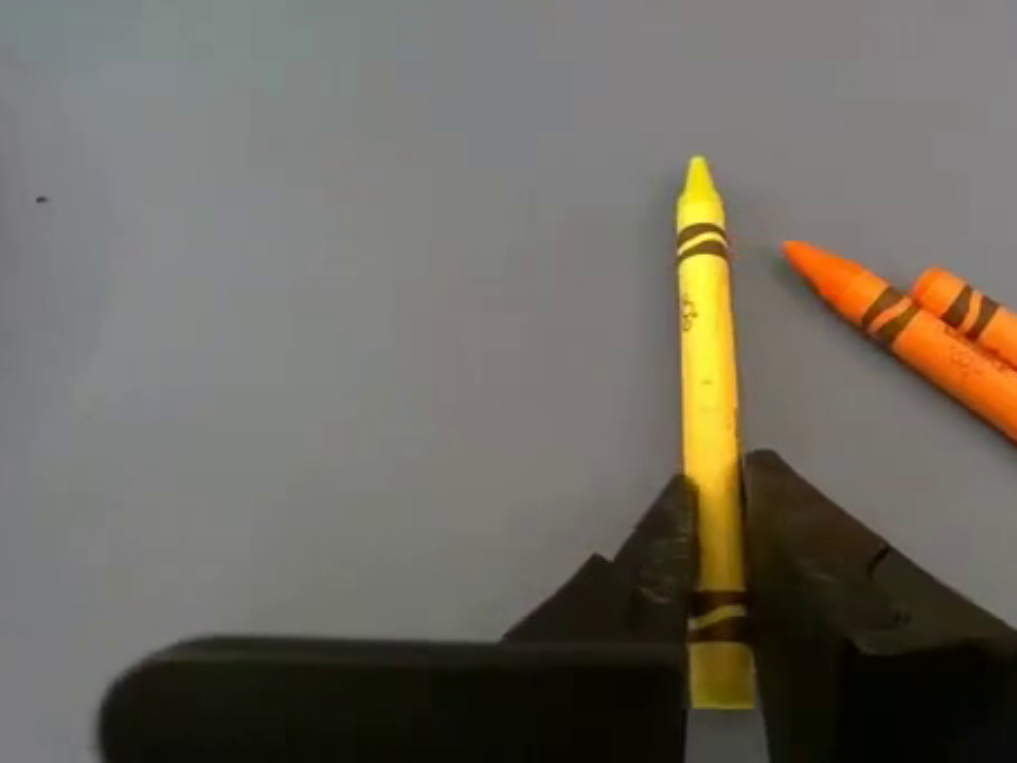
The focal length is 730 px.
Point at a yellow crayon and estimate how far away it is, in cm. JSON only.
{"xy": [723, 662], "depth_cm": 8.7}
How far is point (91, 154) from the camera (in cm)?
12.9
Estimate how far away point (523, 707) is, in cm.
3.6
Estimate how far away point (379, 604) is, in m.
0.10
